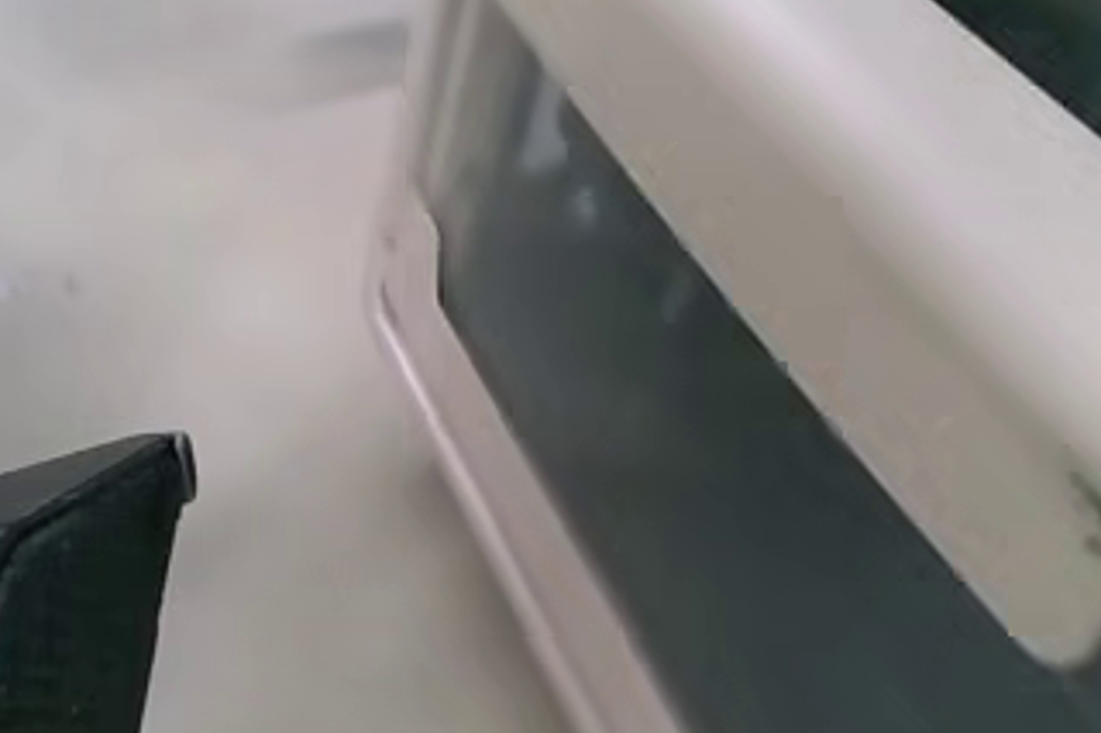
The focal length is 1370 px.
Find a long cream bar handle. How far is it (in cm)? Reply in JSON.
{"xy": [865, 194], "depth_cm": 10.9}
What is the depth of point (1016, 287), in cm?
9.8
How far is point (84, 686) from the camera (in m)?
0.081
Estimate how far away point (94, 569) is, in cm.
8.3
